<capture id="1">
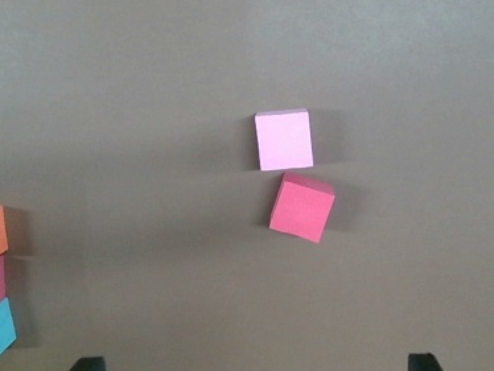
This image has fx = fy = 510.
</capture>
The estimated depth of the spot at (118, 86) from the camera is 62.7 cm.
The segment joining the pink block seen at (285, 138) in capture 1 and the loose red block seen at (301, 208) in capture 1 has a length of 8.2 cm.
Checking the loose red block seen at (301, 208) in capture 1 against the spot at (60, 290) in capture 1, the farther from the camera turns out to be the spot at (60, 290) in capture 1.
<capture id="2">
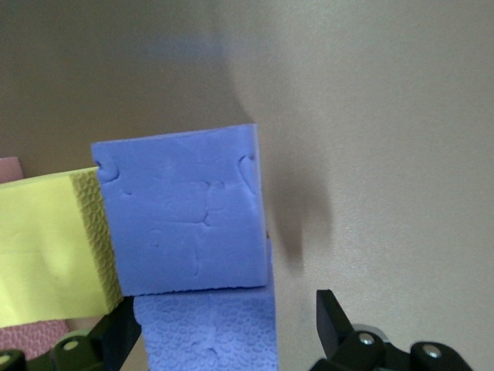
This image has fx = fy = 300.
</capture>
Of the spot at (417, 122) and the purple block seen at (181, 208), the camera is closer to the purple block seen at (181, 208).
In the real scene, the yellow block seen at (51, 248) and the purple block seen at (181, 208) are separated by 5.4 cm, point to point.
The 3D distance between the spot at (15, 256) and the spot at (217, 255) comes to 8.0 cm.
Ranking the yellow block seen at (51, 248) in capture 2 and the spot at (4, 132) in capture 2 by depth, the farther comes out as the spot at (4, 132) in capture 2.
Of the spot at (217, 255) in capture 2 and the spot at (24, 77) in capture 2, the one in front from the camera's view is the spot at (217, 255) in capture 2.
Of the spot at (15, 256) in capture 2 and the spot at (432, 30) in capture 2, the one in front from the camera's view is the spot at (15, 256) in capture 2.
